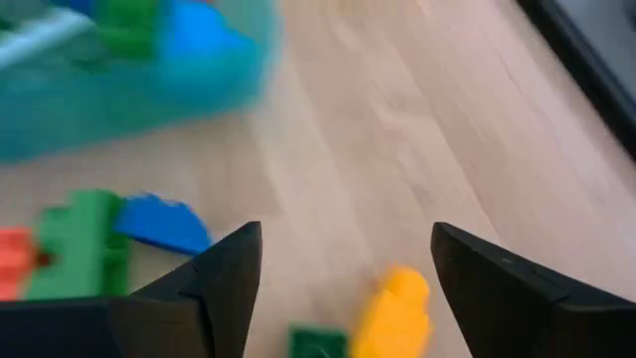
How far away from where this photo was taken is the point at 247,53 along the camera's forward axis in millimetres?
216

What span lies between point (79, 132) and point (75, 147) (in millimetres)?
19

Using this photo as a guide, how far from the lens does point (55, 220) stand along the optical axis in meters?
0.16

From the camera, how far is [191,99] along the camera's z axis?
205mm

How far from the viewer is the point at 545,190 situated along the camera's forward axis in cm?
24.4

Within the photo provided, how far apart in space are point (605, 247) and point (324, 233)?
20.7 cm

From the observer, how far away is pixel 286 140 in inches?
8.94

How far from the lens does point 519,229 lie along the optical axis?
22.7 centimetres

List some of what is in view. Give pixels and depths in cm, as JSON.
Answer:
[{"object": "yellow brick", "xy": [398, 308], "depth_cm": 16.6}]

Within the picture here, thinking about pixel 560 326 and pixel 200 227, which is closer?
pixel 560 326

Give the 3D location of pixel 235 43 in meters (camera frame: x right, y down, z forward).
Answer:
(-0.057, -0.094, 0.216)

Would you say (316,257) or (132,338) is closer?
(132,338)

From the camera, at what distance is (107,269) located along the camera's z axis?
161 millimetres

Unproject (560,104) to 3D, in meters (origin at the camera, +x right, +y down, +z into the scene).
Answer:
(0.213, -0.069, 0.282)

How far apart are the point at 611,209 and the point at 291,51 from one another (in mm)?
278

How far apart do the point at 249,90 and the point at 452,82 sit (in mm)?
170

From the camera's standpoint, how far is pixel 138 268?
0.595ft

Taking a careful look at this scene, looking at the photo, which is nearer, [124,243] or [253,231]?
[253,231]
